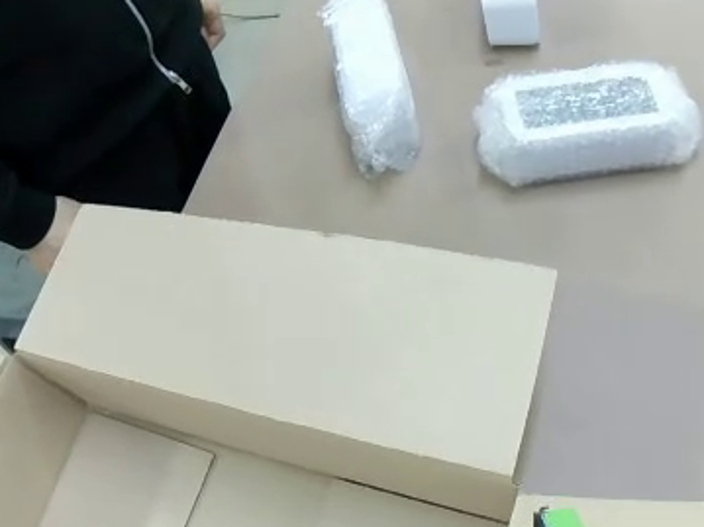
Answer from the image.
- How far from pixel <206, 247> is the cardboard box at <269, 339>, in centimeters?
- about 8.4 cm
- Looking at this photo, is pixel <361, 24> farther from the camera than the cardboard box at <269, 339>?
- yes
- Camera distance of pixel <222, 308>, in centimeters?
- about 42.5 cm
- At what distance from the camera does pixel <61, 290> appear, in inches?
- about 18.3 in
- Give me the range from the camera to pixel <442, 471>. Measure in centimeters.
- about 36.4 cm
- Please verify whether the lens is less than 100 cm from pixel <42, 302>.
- yes
